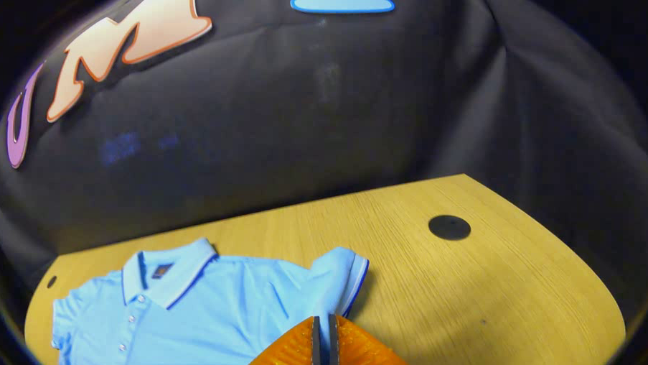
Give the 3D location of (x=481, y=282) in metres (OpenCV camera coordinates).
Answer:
(0.150, 0.098, 0.157)

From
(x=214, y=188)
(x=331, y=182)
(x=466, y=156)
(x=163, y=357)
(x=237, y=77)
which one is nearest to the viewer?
(x=163, y=357)

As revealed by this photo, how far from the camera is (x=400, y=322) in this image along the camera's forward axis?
0.140 meters

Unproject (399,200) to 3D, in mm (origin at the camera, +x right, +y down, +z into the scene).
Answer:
(110, 27, 321)

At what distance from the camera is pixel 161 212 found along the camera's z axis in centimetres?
31.5

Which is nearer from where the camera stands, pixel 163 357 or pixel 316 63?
pixel 163 357

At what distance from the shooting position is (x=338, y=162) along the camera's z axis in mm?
355

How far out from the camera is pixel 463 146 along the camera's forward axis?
1.331 ft

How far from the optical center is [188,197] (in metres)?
0.319

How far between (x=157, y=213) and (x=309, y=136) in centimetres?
29.2

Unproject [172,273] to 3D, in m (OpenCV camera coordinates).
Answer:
(-0.196, 0.122, 0.224)

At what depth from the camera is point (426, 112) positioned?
13.90 inches

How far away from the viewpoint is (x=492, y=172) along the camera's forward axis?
435 mm

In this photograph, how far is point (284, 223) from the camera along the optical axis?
1.013 feet

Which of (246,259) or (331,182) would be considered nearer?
(246,259)

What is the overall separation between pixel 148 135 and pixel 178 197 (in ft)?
0.415

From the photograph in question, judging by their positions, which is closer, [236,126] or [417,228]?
[417,228]

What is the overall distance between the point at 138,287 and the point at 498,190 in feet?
2.450

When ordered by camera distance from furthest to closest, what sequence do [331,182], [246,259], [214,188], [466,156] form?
[466,156] → [331,182] → [214,188] → [246,259]

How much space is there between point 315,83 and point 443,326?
34.6 centimetres

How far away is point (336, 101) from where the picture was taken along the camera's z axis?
31.3 centimetres

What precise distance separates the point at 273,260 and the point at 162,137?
10.18 inches

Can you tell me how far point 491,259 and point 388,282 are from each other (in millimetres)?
119
